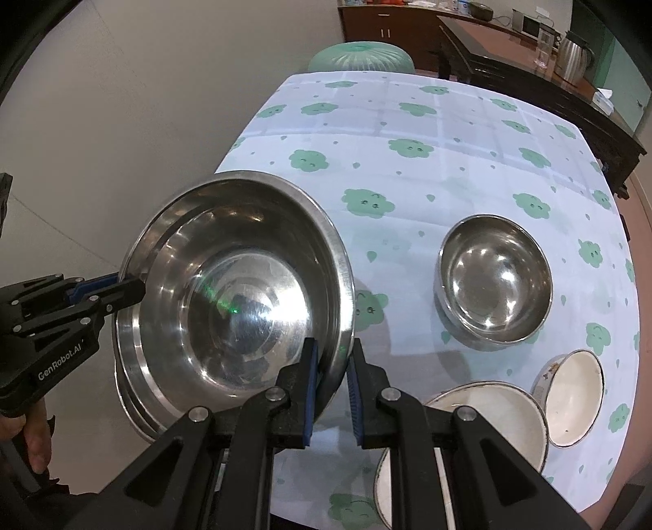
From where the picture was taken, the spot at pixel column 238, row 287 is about 0.183 m away.
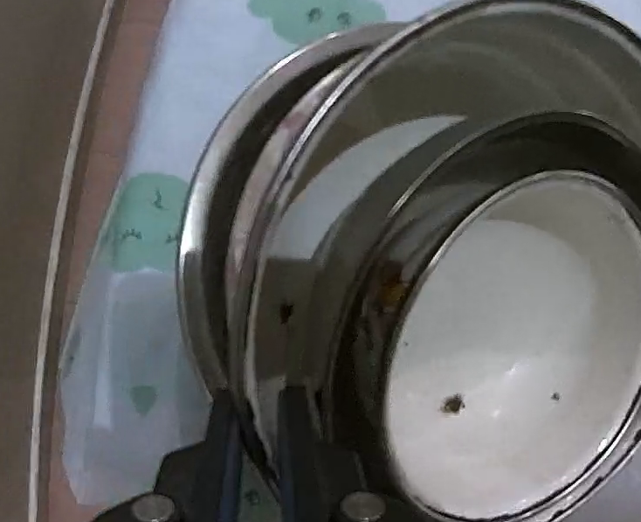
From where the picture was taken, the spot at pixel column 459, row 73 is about 0.137 m away.
